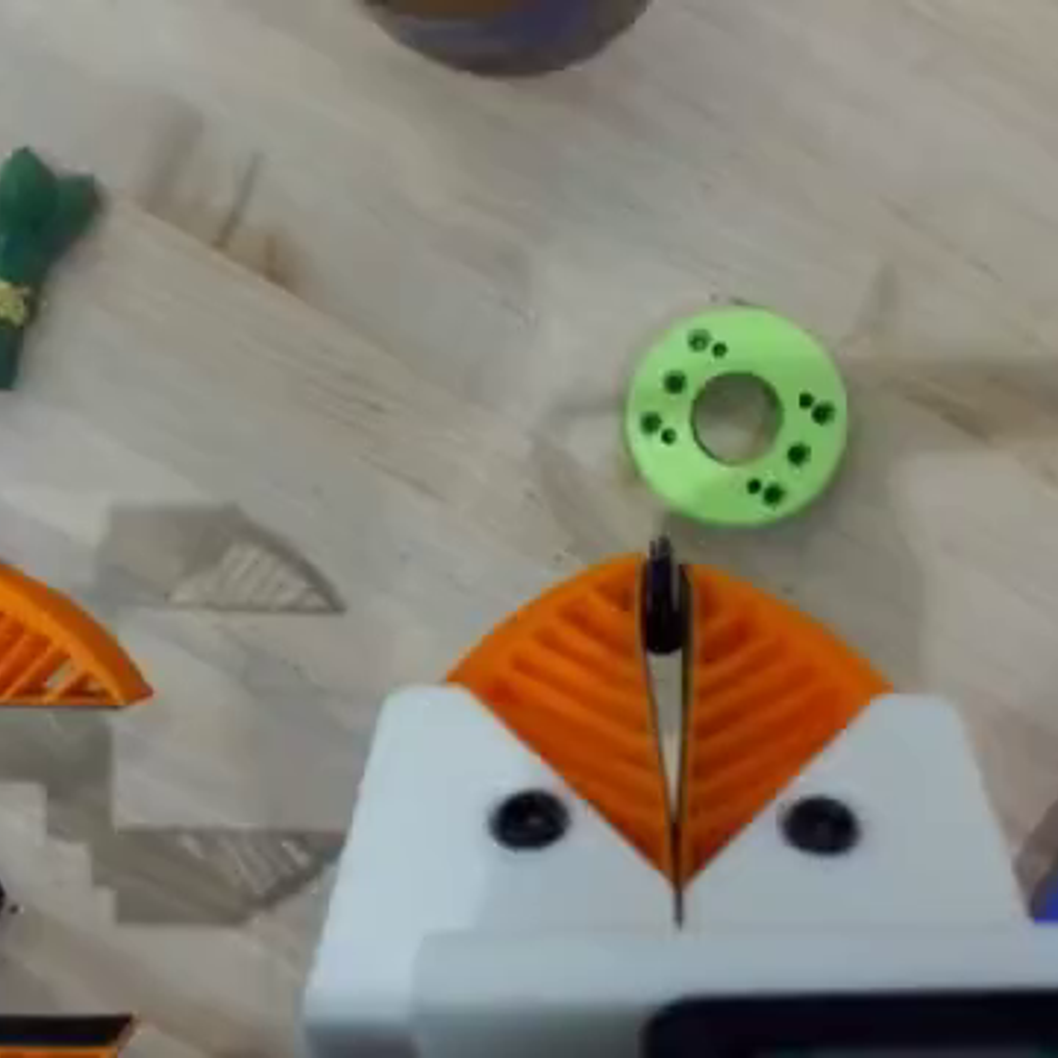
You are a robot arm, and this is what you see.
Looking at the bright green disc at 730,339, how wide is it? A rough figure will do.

87 mm

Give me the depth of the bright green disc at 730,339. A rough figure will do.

425 mm

